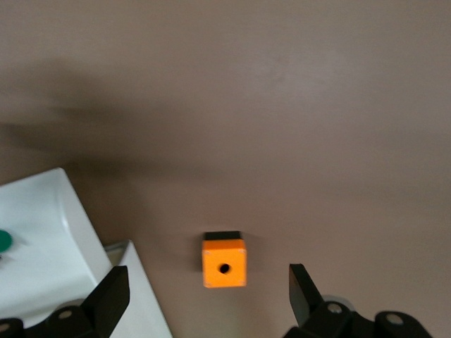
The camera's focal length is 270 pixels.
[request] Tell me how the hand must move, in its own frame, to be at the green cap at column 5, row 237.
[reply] Left: 32.2 centimetres, down: 7.0 centimetres, forward: 24.1 centimetres
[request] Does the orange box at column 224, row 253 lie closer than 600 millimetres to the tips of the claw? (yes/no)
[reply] Yes
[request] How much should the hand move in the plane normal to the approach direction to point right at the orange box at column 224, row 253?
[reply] Right: 0.9 centimetres, down: 11.9 centimetres
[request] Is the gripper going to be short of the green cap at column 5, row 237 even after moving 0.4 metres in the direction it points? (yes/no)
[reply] No
